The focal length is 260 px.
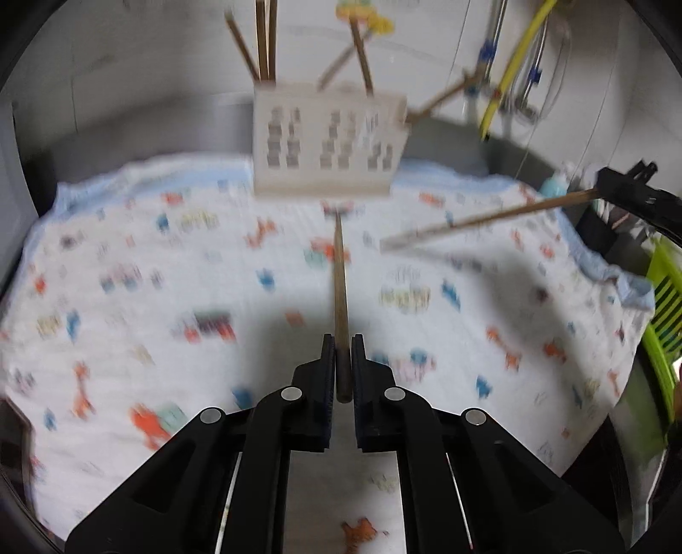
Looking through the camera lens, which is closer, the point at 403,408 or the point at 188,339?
the point at 403,408

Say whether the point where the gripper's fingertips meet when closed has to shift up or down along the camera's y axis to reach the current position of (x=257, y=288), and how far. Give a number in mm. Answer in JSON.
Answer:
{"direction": "up", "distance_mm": 24}

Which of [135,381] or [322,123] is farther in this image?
[322,123]

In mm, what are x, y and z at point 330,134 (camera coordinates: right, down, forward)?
(-14, -158, 264)

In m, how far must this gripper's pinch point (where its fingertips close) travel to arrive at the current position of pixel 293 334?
0.07

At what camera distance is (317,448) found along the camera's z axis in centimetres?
6.5

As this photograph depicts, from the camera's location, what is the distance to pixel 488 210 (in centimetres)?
40.5

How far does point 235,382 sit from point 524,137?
768mm

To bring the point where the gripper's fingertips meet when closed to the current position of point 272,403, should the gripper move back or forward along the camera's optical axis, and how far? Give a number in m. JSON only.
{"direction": "back", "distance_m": 0.058}

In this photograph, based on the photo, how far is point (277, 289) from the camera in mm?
219

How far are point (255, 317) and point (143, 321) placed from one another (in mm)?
101

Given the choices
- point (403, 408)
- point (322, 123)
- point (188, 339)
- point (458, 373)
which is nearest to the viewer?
point (403, 408)

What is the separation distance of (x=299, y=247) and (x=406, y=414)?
8.33 inches

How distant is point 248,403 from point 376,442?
4.62 inches

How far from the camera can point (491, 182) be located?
0.50 m

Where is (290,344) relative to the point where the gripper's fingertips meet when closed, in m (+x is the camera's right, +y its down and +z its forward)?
(-0.039, 0.016, 0.056)

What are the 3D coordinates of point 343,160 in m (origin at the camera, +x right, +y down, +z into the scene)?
(-0.001, -0.139, 0.295)

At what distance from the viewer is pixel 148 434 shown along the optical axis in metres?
0.11

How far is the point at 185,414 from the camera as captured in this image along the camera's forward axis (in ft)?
0.44

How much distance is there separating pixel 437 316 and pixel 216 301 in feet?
0.64

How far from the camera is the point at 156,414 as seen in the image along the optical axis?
4.96 inches

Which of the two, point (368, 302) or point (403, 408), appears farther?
point (368, 302)

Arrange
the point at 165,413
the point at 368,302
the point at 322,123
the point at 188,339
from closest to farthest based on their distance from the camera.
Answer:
1. the point at 165,413
2. the point at 188,339
3. the point at 368,302
4. the point at 322,123

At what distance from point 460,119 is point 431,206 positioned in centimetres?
24.9

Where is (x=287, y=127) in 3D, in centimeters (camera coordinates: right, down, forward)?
(-6.1, -16.0, 24.6)

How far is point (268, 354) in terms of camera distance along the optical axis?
17.8cm

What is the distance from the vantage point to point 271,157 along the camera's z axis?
0.27 meters
